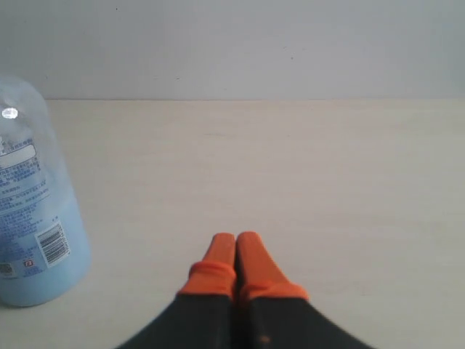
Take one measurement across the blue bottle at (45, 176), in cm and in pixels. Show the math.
Real size ≈ 16.7 cm
Edges: (45, 103), (45, 301)
Size in the image = 301 - 103 = 198 px
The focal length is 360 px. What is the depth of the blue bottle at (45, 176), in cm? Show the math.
Distance = focal length * real size / size in the image = 360 * 16.7 / 198 = 30.4 cm
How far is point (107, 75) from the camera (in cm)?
67.6
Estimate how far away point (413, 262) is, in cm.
34.8
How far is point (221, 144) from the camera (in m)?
0.547
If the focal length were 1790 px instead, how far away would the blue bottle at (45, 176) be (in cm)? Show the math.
Distance = focal length * real size / size in the image = 1790 * 16.7 / 198 = 151.0 cm
